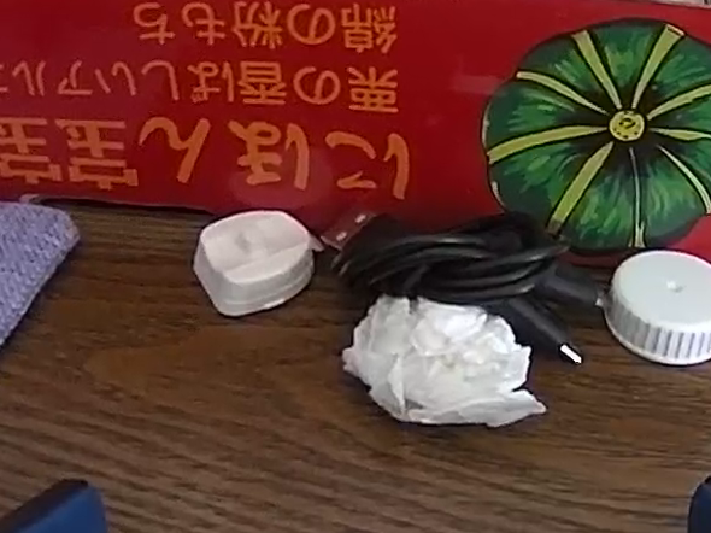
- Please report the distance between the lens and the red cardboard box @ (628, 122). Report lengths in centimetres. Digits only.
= 18.4
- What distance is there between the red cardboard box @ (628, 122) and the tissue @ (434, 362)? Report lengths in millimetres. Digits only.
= 67
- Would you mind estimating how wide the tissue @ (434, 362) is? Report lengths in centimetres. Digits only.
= 2.3
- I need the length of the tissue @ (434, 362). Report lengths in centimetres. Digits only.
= 3.6
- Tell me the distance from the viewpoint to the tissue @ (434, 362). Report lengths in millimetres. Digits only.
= 166
